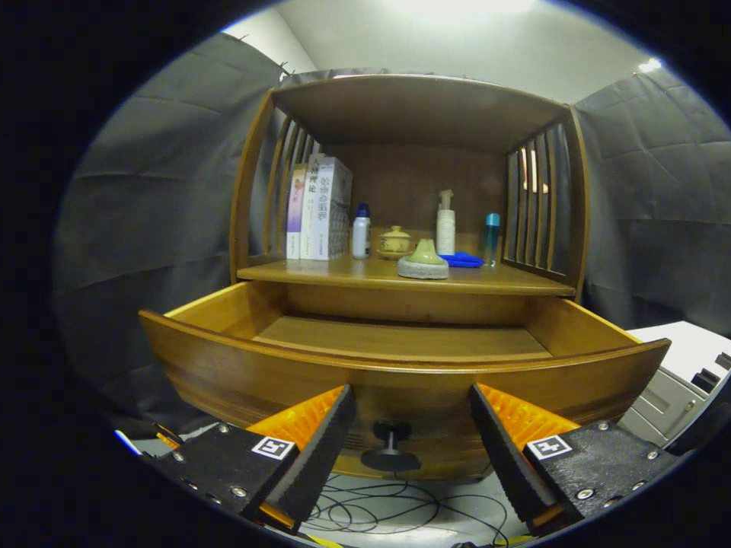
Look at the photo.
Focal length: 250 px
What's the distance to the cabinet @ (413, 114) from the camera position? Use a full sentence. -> From where the picture was taken, the cabinet @ (413, 114) is about 409 mm away.
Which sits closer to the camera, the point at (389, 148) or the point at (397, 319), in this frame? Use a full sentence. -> Comparing the point at (389, 148) and the point at (397, 319), the smaller distance from the camera belongs to the point at (397, 319).
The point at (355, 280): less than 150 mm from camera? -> no
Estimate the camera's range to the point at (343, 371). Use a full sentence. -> The camera is separated from the point at (343, 371) by 151 mm.
